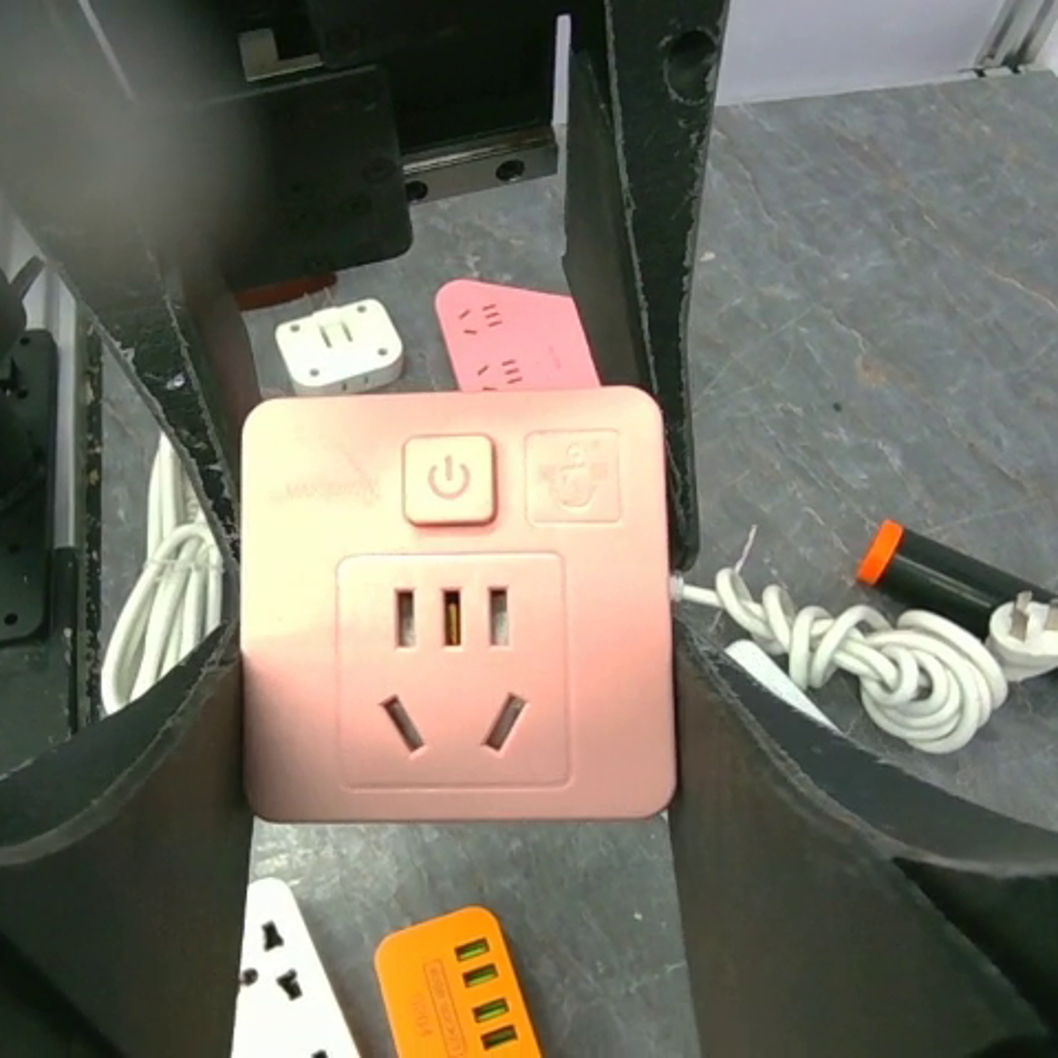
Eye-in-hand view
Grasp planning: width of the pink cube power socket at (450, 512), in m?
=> 0.058
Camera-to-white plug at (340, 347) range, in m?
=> 0.533
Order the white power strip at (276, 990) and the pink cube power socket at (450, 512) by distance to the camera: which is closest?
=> white power strip
